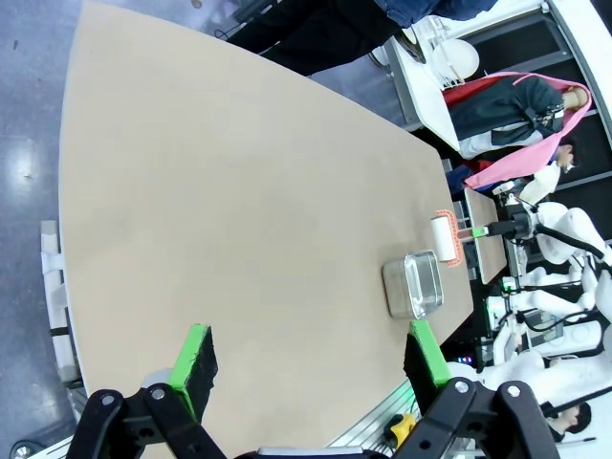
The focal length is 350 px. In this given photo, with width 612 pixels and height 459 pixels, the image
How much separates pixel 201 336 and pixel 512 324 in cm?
268.1

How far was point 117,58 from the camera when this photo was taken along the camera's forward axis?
12.32 inches

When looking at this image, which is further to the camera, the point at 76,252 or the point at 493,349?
the point at 493,349

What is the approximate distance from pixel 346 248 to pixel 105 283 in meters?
0.389

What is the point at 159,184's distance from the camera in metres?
0.333

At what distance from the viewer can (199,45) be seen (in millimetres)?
413

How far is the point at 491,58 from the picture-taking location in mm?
4334

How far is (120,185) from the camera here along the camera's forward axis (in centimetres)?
30.0

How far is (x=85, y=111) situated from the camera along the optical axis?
278mm

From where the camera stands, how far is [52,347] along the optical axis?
33.73 inches

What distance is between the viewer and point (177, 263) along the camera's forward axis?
331 mm

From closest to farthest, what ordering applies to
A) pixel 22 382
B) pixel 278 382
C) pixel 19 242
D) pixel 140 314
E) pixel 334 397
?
pixel 140 314 → pixel 278 382 → pixel 334 397 → pixel 22 382 → pixel 19 242

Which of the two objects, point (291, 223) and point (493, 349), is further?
point (493, 349)

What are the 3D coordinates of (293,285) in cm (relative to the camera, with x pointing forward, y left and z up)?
(45.2, 1.6, -6.6)

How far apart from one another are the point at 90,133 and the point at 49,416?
102.4cm

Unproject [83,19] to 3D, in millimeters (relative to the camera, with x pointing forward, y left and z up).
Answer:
(281, 252, 244)

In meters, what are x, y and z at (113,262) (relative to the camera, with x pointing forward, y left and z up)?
(0.279, 0.172, -0.025)

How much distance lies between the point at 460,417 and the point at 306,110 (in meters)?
0.559

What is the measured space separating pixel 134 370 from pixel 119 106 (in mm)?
261

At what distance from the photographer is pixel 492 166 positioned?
1.858 meters

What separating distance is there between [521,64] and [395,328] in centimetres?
530.3

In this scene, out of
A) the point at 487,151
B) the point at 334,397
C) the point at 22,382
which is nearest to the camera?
the point at 334,397

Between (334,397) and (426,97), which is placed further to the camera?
(426,97)
